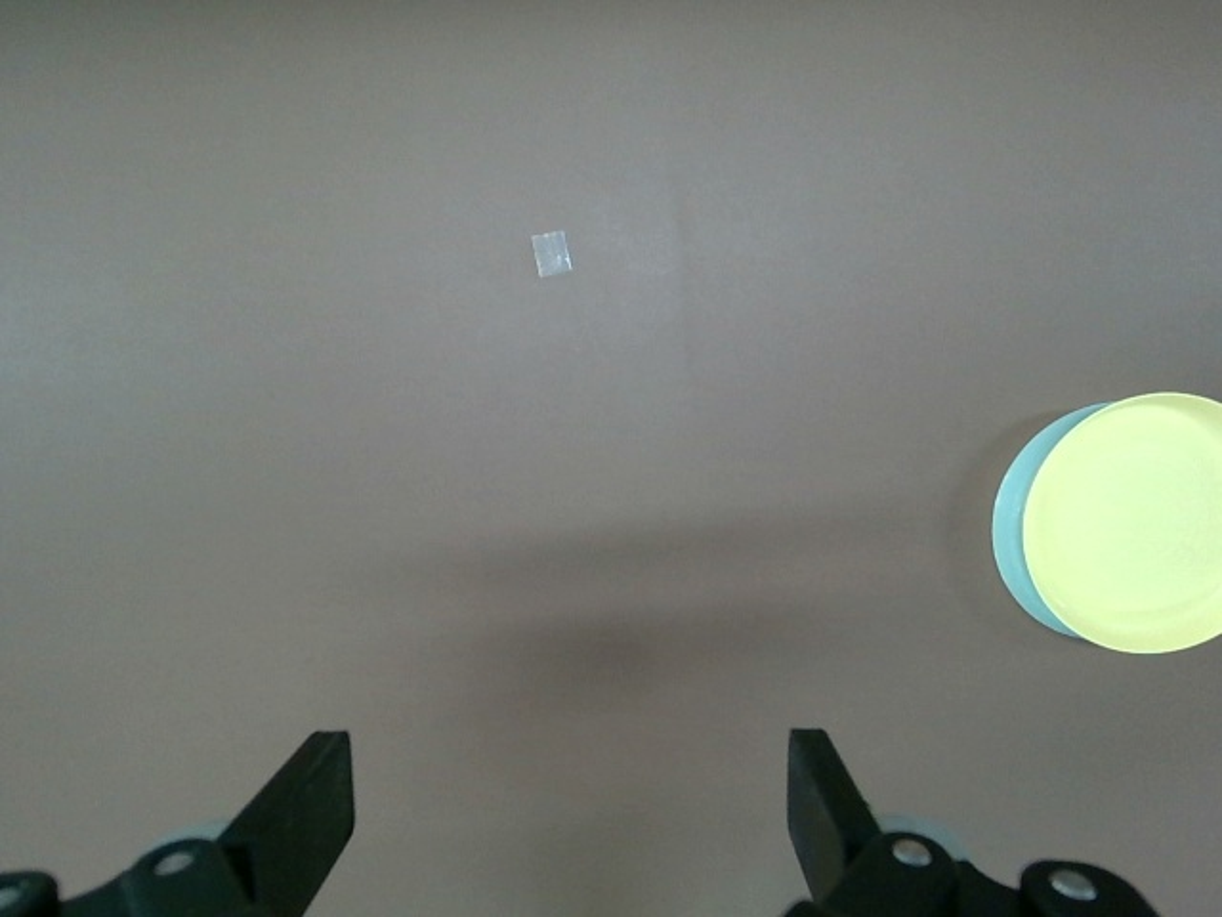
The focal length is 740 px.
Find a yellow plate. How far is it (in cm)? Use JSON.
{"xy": [1121, 516], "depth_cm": 53.2}
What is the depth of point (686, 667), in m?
0.575
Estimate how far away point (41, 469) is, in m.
0.568
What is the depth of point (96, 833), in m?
0.610
